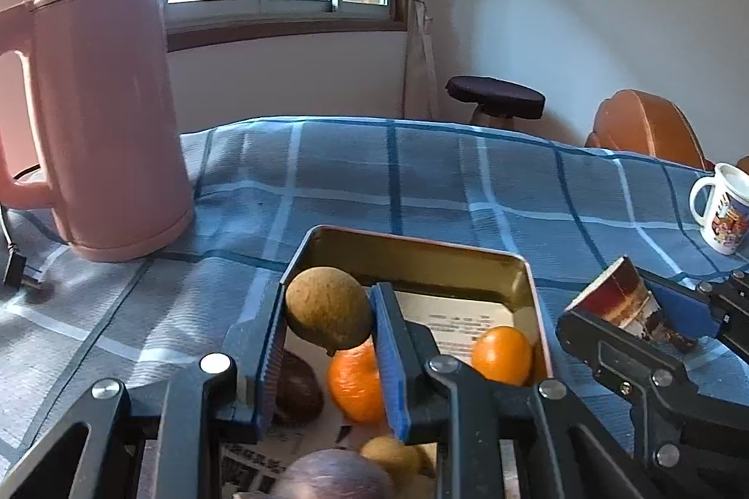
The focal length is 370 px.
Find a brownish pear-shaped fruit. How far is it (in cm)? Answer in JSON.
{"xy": [326, 305], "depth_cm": 10.4}
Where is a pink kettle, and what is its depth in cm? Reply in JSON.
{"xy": [89, 44], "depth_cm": 20.8}
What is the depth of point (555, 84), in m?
2.05
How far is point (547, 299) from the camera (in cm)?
23.8
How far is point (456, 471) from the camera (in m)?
0.05
